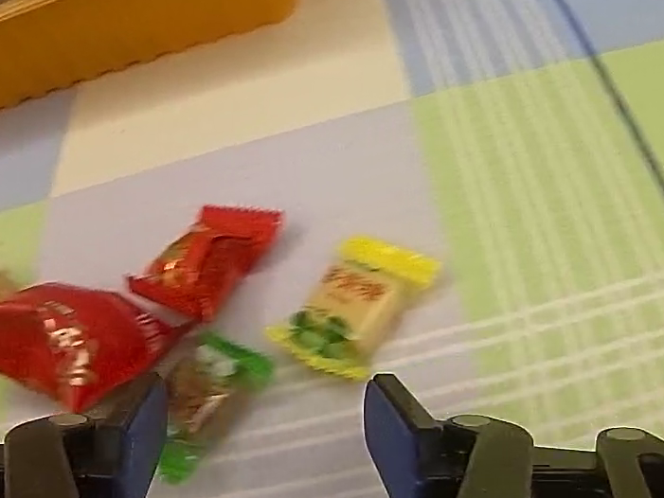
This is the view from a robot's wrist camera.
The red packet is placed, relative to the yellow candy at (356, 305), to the left in this shot.
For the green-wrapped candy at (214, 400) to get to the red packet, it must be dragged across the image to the left.
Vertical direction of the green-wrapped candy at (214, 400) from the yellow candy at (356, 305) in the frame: down
